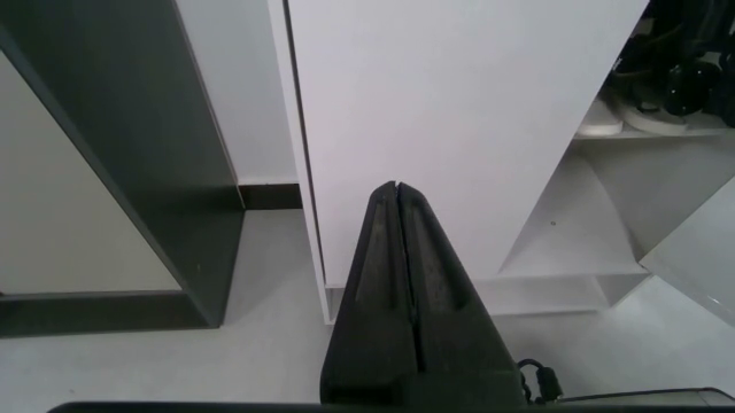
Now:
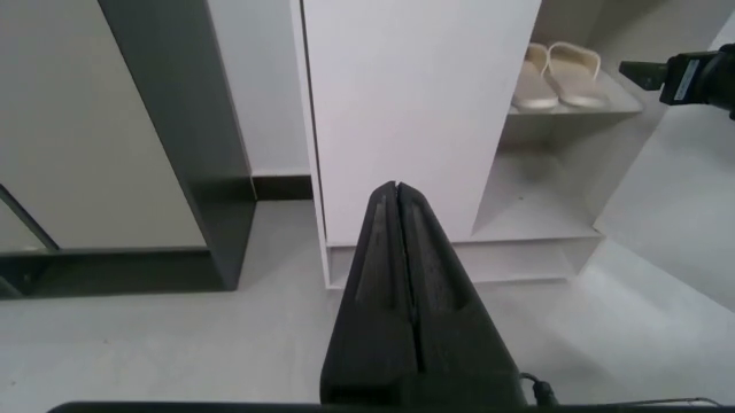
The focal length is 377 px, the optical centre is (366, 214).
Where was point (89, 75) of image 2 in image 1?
out of view
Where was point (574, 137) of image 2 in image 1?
[621, 150]
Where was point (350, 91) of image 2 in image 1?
[358, 125]
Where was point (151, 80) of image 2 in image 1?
[84, 109]
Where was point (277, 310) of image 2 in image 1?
[269, 349]
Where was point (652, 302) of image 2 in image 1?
[695, 339]
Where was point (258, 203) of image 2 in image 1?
[247, 213]
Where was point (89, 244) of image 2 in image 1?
[39, 288]
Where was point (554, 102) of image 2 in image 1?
[617, 128]
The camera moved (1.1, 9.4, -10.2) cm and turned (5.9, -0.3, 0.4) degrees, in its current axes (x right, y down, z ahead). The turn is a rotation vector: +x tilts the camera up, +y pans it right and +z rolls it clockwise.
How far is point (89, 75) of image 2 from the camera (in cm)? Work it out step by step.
In image 1: out of view, so can't triangulate
Depth by eye ≈ 37.1 cm
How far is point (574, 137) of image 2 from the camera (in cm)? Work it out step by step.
In image 1: (621, 150)
Lens distortion: small
With the camera's turn undone = (621, 150) rotated by (-5.9, 0.3, -0.4) degrees = (620, 187)
Shift in y = 187 − 137 = 50 px
Pixels from centre = 187 − 214 = -27 px
Depth = (focal length × move down − pixels from centre × move ahead) / shift = (377 × 9.4 − (-27) × (-10.2)) / 50 = (3543.8 − 275.4) / 50 = 3268.4 / 50 = 65.4 cm
